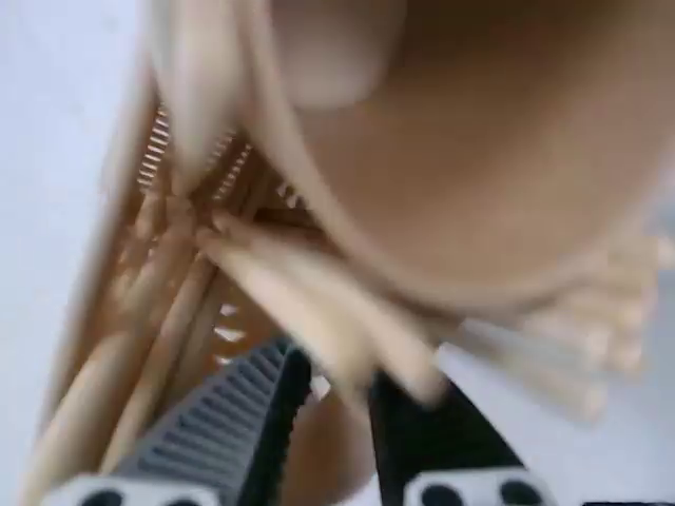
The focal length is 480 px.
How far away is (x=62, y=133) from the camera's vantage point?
269 millimetres

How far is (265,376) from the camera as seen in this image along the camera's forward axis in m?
0.11

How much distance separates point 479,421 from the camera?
9.5 centimetres

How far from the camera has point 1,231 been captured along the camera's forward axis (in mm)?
281

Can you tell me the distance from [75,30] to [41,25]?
0.075ft

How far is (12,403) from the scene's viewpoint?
0.29m

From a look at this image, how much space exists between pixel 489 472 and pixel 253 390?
49 millimetres

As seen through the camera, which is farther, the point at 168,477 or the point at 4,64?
the point at 4,64

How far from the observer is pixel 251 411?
0.317ft

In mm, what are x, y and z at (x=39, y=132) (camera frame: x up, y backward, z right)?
(70, -272, -170)

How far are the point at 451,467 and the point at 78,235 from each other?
0.26 metres

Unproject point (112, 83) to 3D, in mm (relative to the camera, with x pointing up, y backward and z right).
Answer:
(93, -261, -123)

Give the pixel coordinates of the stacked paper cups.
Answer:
[475,159]

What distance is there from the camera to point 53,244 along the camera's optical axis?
0.28m

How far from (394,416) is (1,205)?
11.21 inches

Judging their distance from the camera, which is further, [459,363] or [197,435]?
[459,363]

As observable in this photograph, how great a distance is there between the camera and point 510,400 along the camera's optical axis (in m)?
0.25

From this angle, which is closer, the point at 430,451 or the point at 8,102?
the point at 430,451

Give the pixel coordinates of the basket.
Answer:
(89, 306)
